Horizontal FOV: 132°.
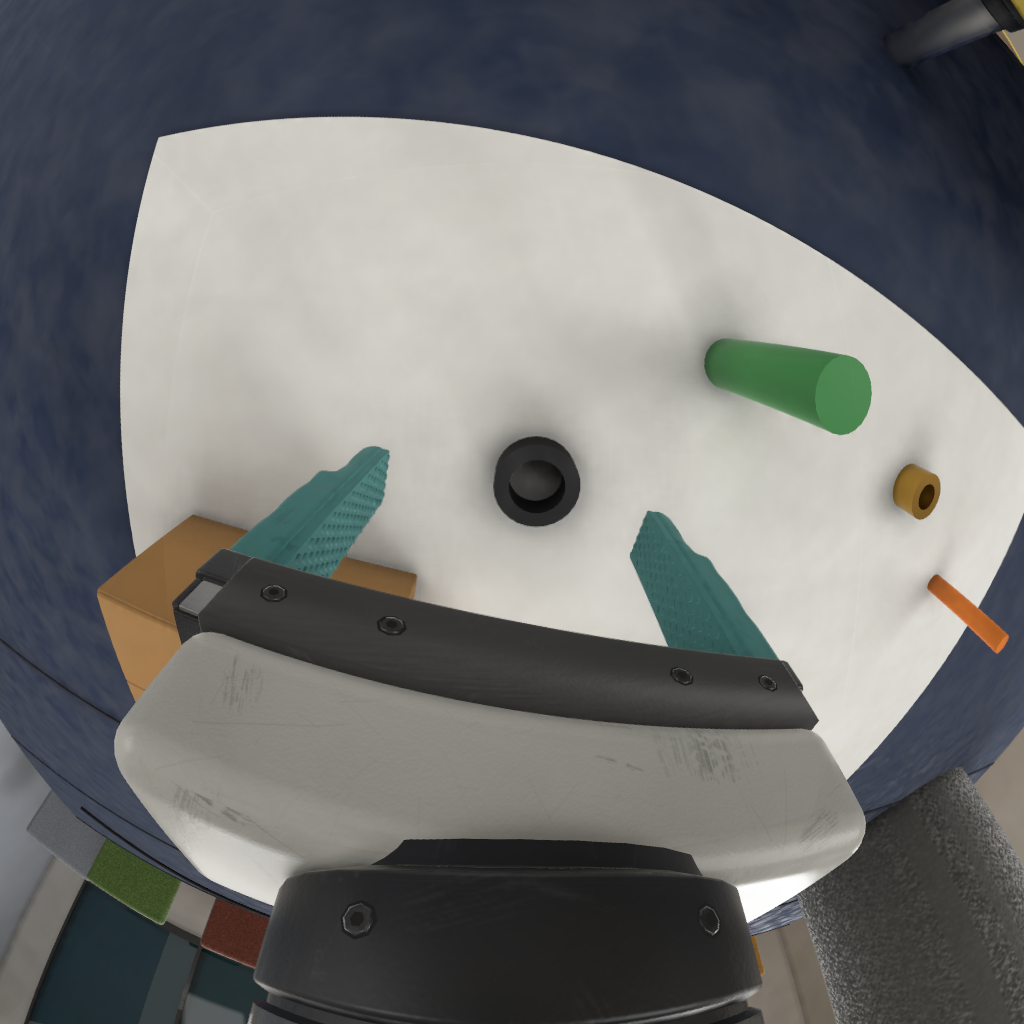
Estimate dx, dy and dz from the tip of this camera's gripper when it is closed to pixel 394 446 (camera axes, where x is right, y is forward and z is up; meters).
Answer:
(-0.059, 0.025, 0.029)

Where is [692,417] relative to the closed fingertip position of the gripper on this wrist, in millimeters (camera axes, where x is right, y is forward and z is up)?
(88, 18, 44)

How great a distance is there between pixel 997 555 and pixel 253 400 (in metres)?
0.609

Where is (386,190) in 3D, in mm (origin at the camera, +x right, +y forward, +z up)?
(-57, 161, 147)

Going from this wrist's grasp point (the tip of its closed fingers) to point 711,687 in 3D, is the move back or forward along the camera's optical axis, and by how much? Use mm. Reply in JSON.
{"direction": "back", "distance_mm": 116}

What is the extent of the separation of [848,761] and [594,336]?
1.713 ft

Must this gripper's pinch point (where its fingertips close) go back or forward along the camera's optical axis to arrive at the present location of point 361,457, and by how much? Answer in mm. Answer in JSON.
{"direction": "back", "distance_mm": 26}

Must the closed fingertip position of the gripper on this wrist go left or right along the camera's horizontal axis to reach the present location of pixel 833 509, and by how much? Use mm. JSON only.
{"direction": "right", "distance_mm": 195}

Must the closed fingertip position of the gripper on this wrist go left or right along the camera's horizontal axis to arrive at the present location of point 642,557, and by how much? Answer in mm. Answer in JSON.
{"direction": "right", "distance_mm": 52}

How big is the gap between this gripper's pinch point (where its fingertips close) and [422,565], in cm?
7.8

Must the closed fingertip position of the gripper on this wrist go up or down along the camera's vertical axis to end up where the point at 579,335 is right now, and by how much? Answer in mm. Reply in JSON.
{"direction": "up", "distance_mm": 77}

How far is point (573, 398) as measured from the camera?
0.201m

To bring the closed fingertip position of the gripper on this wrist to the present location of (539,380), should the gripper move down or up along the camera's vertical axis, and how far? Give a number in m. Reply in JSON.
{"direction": "up", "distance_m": 0.058}

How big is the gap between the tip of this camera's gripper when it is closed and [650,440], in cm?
7.7

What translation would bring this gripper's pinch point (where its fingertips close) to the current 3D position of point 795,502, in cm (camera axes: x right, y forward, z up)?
(16.2, 3.5, 0.3)

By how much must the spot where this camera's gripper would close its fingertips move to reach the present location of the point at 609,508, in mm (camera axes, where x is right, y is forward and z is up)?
(48, 37, -1)

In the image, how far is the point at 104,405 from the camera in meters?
0.198

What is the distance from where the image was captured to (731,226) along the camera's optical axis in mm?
164

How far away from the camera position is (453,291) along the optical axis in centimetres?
18.1

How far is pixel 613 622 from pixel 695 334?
0.165m
